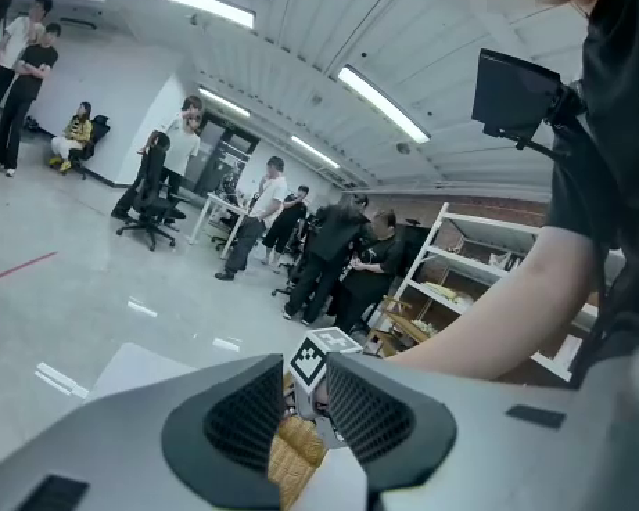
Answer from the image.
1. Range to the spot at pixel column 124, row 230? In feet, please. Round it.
6 feet
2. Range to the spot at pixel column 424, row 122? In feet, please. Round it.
7 feet
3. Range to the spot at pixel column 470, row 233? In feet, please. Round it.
7 feet
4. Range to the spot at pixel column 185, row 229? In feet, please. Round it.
10 feet
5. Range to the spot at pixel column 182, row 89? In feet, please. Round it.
10 feet
